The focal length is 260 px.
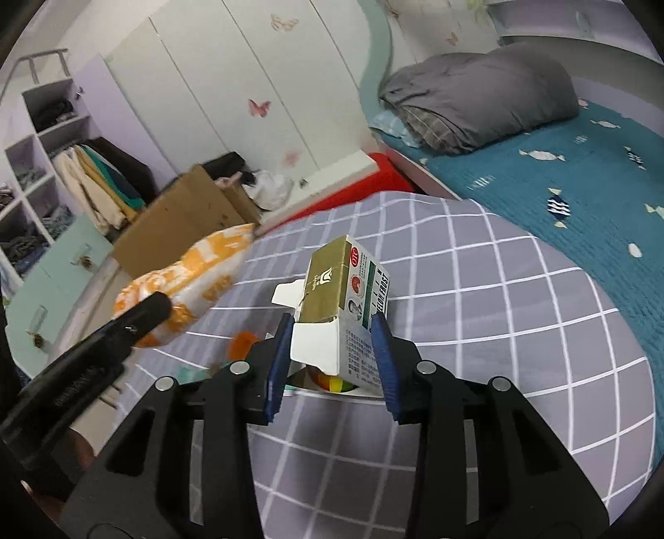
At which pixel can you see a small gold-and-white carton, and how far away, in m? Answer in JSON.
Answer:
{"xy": [344, 307], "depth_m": 0.107}

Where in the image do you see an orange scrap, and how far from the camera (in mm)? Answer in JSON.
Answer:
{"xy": [243, 344], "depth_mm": 204}

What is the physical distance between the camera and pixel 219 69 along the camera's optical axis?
1.005 meters

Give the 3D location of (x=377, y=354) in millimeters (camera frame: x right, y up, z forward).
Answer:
(17, -39, 94)

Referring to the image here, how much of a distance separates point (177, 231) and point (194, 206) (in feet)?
0.364

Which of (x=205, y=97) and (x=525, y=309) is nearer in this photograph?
(x=525, y=309)

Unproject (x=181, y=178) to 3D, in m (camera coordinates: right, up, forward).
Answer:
(-0.557, 0.283, 0.791)

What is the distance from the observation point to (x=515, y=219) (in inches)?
19.93

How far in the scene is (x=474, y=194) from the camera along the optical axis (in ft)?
2.097

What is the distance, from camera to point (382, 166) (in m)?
1.210

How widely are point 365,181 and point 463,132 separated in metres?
0.528

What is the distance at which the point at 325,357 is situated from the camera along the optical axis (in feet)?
0.308

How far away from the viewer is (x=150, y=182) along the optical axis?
1066 millimetres

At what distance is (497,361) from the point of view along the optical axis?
0.371ft

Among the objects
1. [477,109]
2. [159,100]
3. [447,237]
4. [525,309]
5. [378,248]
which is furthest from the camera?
[159,100]

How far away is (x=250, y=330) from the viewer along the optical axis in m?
0.230

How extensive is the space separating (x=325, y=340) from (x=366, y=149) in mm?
1486

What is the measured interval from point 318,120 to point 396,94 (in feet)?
1.558

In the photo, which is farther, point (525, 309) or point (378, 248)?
point (378, 248)
